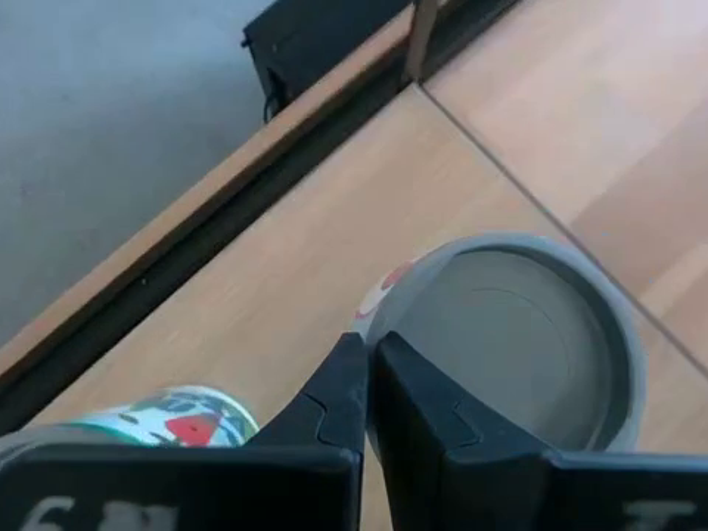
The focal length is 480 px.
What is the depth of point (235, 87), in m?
1.141
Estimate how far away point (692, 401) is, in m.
0.178
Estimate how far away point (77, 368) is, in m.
0.195
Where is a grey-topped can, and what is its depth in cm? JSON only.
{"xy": [518, 347], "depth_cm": 11.0}
